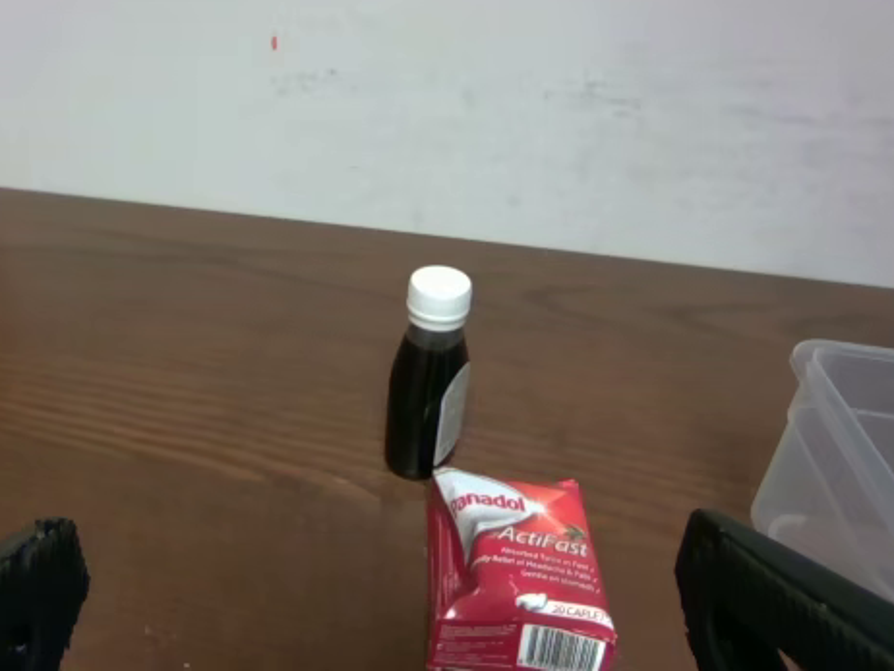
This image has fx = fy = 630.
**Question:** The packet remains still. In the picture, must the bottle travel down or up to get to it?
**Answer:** Down.

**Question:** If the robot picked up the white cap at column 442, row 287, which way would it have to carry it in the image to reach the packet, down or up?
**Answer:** Down.

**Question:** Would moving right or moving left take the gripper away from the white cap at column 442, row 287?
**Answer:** Left.

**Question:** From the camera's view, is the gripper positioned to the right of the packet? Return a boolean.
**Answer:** False

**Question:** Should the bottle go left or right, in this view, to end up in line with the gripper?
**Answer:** Left.

